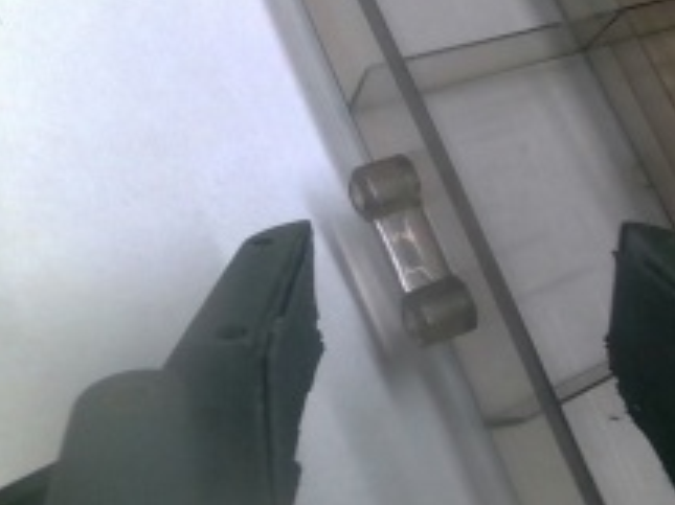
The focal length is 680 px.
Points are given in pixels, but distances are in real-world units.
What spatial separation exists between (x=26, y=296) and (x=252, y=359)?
0.070m

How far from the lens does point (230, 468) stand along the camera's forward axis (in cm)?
7.1

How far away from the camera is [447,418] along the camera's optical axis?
0.133 meters

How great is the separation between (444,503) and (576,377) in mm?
39

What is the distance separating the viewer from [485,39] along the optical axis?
0.162 m

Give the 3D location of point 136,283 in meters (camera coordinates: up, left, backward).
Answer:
(-0.006, 0.036, -0.128)

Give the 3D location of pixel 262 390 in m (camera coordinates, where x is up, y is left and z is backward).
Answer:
(-0.014, 0.007, -0.071)

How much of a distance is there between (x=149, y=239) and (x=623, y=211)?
0.106m

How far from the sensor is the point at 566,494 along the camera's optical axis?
0.437 feet

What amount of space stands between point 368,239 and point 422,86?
40mm

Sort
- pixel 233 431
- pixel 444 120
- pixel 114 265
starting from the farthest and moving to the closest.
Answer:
pixel 444 120 → pixel 114 265 → pixel 233 431

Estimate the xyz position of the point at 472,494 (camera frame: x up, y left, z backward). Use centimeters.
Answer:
(-4.6, -2.6, -12.9)

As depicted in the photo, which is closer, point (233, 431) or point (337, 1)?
point (233, 431)

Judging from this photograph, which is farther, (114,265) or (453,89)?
(453,89)

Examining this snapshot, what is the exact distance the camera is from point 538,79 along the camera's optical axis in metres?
0.162

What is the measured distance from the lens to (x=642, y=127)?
0.541 ft

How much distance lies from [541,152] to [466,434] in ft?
0.222

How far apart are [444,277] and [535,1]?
89 mm

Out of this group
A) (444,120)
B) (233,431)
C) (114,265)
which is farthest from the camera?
(444,120)

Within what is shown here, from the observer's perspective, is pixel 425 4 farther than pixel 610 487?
Yes

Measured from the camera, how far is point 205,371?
0.071m

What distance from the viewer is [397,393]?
0.433 feet

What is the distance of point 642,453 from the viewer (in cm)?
13.9
